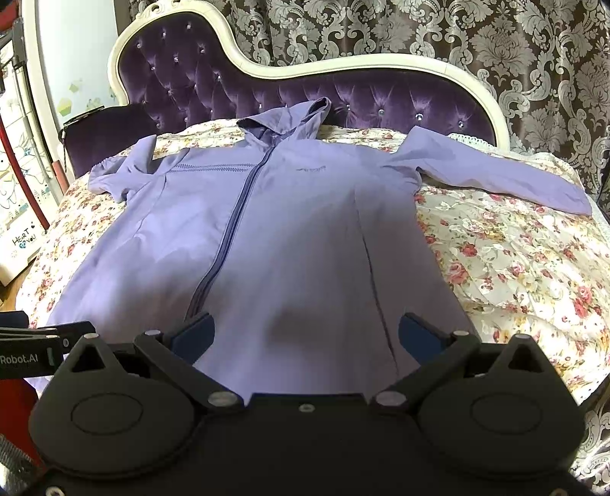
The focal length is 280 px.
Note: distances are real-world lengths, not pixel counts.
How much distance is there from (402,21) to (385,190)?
1.566 feet

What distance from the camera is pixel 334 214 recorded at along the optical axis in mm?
311

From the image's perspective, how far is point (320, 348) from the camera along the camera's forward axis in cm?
19.2

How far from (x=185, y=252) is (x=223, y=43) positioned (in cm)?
79.7

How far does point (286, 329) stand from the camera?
0.203m

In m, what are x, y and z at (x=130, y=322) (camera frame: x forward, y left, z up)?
(0.209, 0.157, -0.064)

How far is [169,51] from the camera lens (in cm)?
69.5

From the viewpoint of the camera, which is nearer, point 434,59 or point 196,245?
point 196,245

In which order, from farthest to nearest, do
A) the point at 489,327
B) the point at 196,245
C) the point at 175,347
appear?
the point at 196,245, the point at 489,327, the point at 175,347

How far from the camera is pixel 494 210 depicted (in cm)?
34.0

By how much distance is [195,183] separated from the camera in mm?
399

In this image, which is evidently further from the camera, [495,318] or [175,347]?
[495,318]

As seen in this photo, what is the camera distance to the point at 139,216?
0.352m

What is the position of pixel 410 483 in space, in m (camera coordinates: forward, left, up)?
(0.033, -0.017, -0.038)

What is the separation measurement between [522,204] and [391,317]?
0.328 meters

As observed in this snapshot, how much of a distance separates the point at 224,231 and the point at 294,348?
6.77 inches

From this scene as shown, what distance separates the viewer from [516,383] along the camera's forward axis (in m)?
0.050

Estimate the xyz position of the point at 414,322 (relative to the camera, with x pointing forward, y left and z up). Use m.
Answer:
(0.108, -0.043, -0.029)

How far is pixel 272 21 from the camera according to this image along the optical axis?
596mm

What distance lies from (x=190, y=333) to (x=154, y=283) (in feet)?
0.588

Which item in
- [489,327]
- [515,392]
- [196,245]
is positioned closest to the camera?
[515,392]

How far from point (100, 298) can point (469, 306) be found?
360mm

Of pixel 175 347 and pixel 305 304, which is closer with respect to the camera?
pixel 175 347
